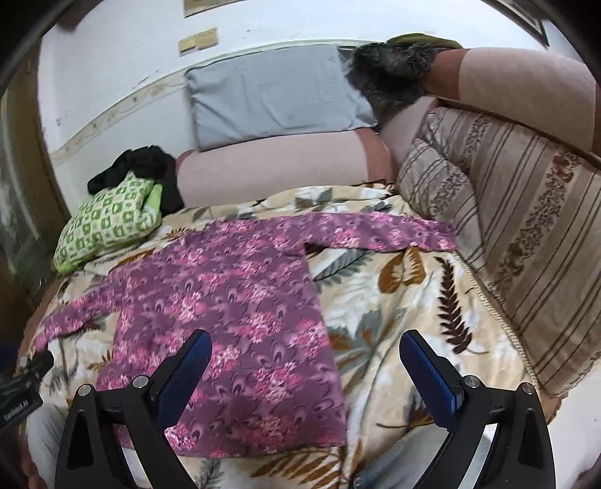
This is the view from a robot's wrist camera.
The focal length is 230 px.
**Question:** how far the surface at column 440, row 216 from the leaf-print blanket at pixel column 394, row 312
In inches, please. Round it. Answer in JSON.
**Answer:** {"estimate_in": 13}

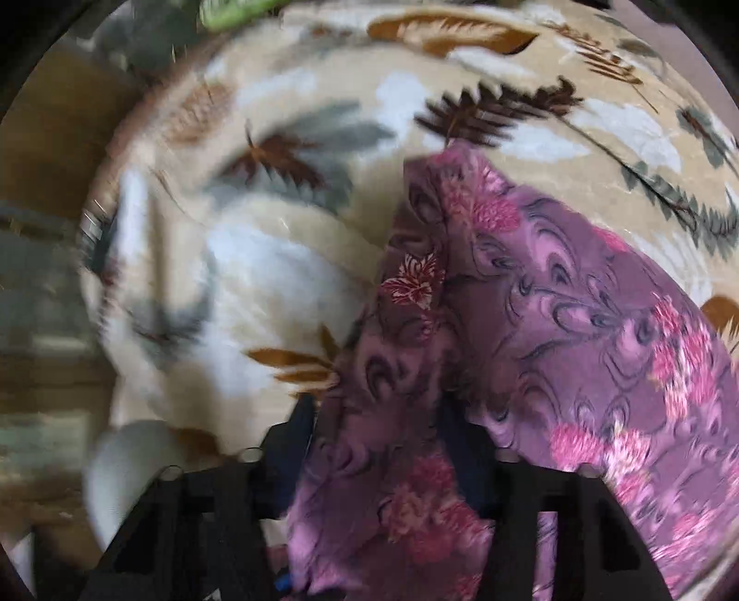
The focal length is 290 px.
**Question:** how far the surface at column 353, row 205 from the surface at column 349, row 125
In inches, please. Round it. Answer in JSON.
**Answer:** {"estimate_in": 3}

